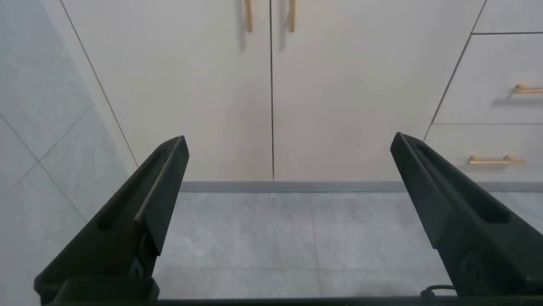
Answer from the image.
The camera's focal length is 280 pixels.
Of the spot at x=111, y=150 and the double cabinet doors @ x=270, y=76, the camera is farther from the spot at x=111, y=150.
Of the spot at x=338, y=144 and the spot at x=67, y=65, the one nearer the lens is the spot at x=67, y=65.
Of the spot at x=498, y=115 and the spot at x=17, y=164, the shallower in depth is the spot at x=17, y=164.
